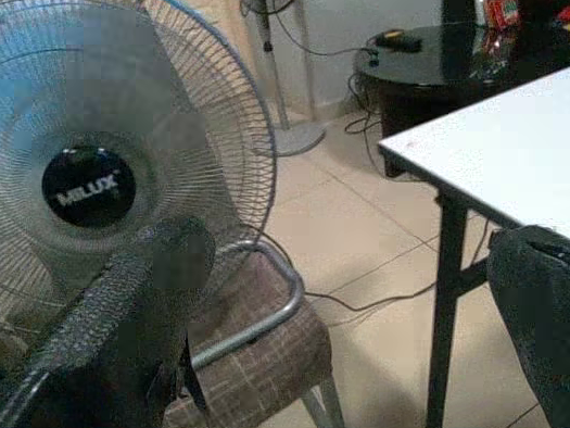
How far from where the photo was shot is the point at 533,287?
0.080 meters

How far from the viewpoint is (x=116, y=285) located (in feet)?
0.229

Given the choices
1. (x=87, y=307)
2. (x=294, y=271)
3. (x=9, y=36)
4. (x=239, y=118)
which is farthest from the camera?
(x=294, y=271)

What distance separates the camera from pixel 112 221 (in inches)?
19.82

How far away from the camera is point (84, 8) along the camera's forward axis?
17.87 inches

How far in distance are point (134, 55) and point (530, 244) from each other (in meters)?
0.480

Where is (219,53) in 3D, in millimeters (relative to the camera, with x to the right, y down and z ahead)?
(-74, -184, 512)

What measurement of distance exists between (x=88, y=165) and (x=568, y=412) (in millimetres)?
487

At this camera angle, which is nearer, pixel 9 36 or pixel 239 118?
pixel 9 36

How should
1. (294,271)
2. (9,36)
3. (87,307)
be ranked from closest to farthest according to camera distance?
(87,307) < (9,36) < (294,271)

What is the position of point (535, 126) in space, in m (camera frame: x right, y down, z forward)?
(0.276, -0.096, 0.472)

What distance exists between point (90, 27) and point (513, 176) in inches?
17.42

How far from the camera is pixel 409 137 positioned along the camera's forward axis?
0.496 m

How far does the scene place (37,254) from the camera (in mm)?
498

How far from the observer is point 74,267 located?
517 mm

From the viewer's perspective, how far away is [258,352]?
0.649 meters

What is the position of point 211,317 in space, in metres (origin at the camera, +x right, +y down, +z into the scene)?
(-0.114, 0.161, 0.709)

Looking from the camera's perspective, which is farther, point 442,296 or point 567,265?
point 442,296

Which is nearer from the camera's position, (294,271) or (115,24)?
(115,24)

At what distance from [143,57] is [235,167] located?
16.5 cm

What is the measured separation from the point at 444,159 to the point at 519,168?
0.072 meters

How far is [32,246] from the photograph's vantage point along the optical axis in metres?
0.494

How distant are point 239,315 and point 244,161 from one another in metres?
0.259
